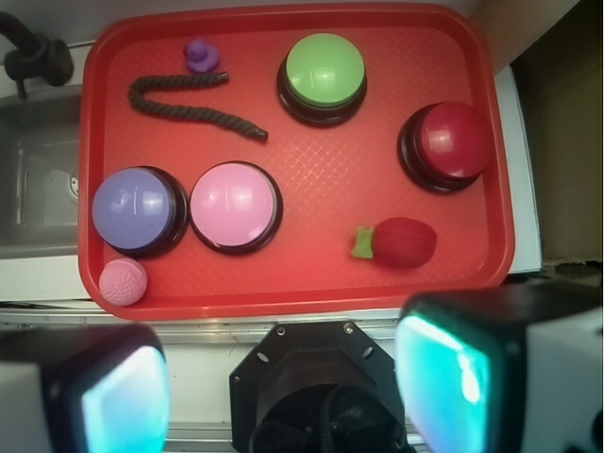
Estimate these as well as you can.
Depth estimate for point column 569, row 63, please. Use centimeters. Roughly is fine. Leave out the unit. 25
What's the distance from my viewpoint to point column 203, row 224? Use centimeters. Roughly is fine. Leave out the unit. 27
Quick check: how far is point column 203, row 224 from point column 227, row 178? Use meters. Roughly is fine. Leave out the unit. 0.05
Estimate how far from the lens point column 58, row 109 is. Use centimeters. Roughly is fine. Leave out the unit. 31
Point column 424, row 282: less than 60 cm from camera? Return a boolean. true
